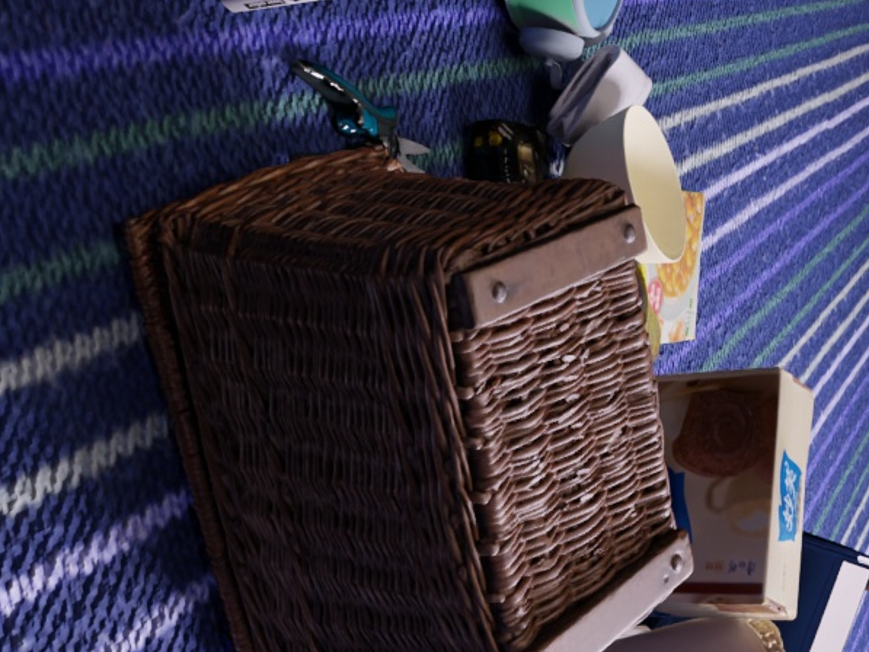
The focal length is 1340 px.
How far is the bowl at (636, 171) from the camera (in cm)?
98.2
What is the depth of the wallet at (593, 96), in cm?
102.1
